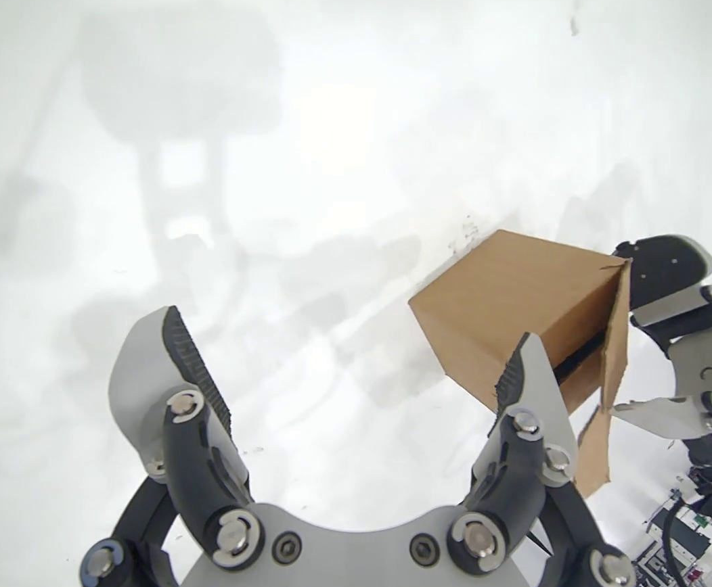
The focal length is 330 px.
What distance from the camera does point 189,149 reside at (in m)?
0.125

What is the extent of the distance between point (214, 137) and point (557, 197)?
0.218 m

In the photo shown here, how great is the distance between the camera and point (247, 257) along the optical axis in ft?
0.502

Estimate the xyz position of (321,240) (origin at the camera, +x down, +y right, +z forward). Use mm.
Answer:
(-26, -17, 166)

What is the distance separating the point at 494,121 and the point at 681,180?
0.253 meters

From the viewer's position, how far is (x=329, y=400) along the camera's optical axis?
0.207m

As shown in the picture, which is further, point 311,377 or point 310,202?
point 311,377

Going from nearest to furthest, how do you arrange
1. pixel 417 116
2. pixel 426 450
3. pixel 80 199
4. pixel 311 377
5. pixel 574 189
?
1. pixel 80 199
2. pixel 417 116
3. pixel 311 377
4. pixel 574 189
5. pixel 426 450

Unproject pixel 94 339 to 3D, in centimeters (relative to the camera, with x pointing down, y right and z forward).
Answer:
(2.0, -11.4, 13.5)

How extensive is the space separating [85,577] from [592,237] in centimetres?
33.6

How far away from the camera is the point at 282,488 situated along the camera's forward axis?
213 mm

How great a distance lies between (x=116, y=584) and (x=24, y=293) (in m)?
0.116

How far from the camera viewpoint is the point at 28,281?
116mm

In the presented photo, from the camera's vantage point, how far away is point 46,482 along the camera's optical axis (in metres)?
0.147

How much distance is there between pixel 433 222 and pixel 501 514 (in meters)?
0.155

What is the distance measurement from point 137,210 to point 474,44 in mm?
170

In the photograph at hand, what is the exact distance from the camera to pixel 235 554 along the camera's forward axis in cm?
5.1

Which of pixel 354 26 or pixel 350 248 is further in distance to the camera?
pixel 350 248

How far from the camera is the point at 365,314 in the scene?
7.67 inches

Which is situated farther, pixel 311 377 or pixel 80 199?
pixel 311 377

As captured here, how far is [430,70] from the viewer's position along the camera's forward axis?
0.156 meters

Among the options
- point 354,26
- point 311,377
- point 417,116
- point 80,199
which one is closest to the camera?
point 80,199

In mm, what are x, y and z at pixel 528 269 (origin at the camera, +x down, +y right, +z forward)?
(-13, 93, 175)
